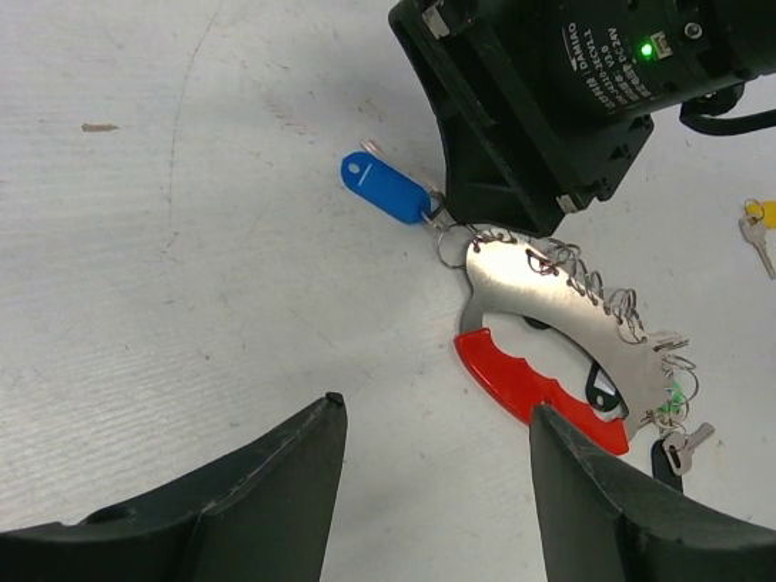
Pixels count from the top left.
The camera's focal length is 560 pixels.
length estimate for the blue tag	4.9 centimeters
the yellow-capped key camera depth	45.0 centimeters
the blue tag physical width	1.9 centimeters
